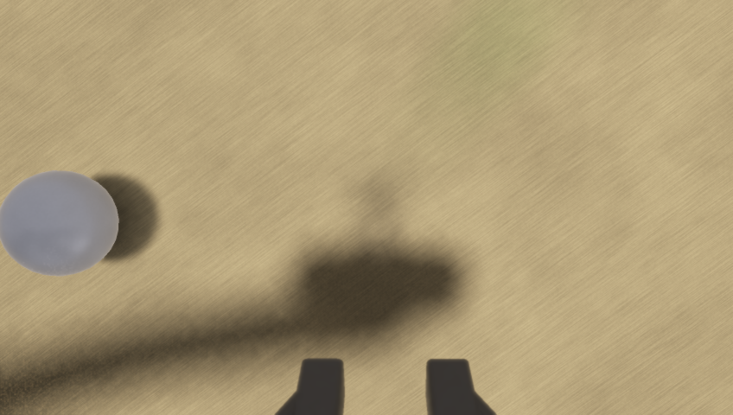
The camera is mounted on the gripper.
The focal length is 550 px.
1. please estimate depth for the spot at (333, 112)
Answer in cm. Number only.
22.3
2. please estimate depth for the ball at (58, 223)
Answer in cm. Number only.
18.9
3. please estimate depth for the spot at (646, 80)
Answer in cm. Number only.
22.0
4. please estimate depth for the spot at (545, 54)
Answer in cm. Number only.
22.1
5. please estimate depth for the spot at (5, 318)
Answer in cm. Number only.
22.9
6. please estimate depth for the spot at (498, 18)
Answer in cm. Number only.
22.1
